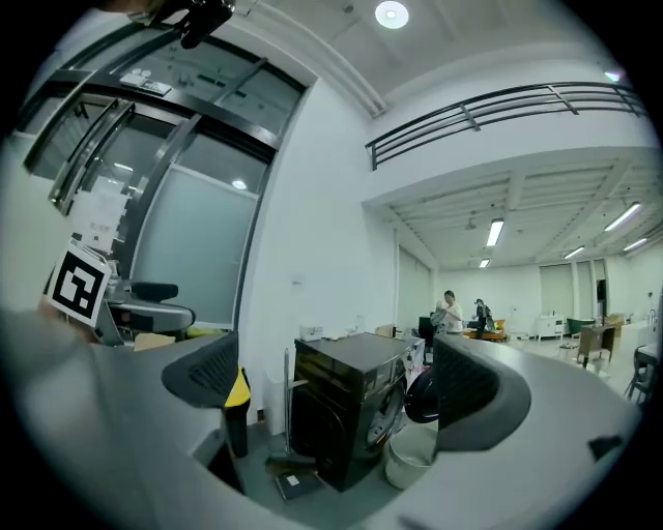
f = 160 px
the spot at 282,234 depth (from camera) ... 122 cm
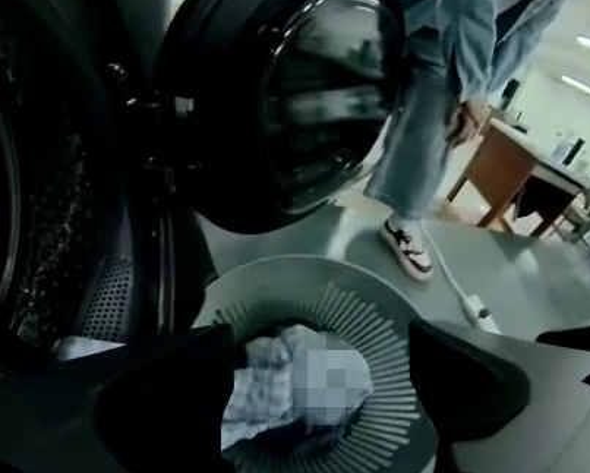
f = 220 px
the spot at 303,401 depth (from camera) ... 32 cm
